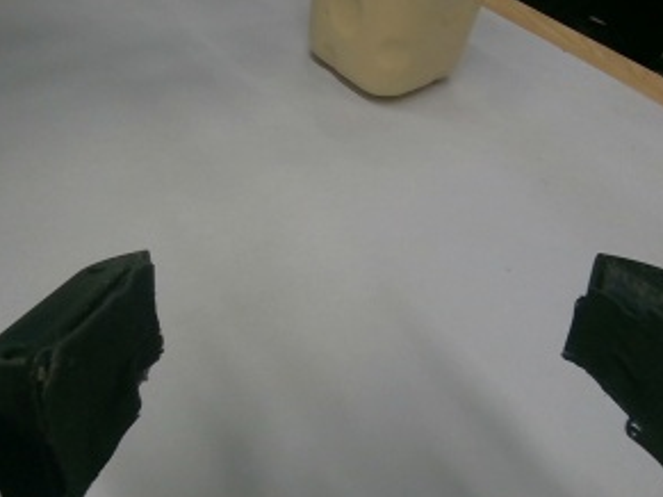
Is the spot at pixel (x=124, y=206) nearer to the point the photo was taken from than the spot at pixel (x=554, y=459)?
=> no
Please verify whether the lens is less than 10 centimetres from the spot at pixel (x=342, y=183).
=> no
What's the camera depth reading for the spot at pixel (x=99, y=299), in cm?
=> 7.3
